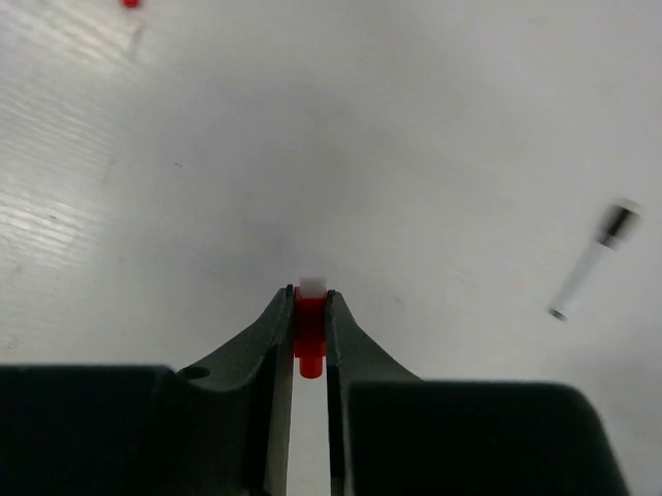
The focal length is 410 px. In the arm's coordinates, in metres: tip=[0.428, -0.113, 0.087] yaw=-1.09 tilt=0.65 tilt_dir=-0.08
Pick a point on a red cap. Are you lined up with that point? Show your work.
Red cap: pixel (308, 339)
Going straight down, the gripper lands at: (313, 298)
Error right in the image ≈ -0.004 m
Error up in the image ≈ -0.012 m
Image right, in the arm's axes = (cos(yaw), sin(yaw)) = (cos(-1.09), sin(-1.09)) = (0.462, -0.887)
Image up, in the arm's axes = (-sin(yaw), cos(yaw)) = (0.887, 0.462)
Move = error right · image right + error up · image up = -0.004 · (0.462, -0.887) + (-0.012) · (0.887, 0.462) = (-0.012, -0.002) m
Target = tip + move = (0.428, -0.113) + (-0.012, -0.002) = (0.416, -0.115) m
Distance to move = √((-0.012)² + (-0.002)²) = 0.012 m
Lined up (within 0.02 m)? 0.012 < 0.02, so yes
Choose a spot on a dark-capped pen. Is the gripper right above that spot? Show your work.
Dark-capped pen: pixel (588, 271)
Going straight down, the gripper lands at: (313, 298)
Error right in the image ≈ 0.272 m
Error up in the image ≈ -0.061 m, ignoring height (the point only appears above the landing spot because of the viewpoint)
Image right, in the arm's axes = (cos(yaw), sin(yaw)) = (cos(-1.09), sin(-1.09)) = (0.462, -0.887)
Image up, in the arm's axes = (-sin(yaw), cos(yaw)) = (0.887, 0.462)
Move = error right · image right + error up · image up = 0.272 · (0.462, -0.887) + (-0.061) · (0.887, 0.462) = (0.072, -0.269) m
Target = tip + move = (0.428, -0.113) + (0.072, -0.269) = (0.500, -0.382) m
Distance to move = √(0.072² + (-0.269)²) = 0.278 m
Lined up (within 0.02 m)? 0.278 ≥ 0.02, so no
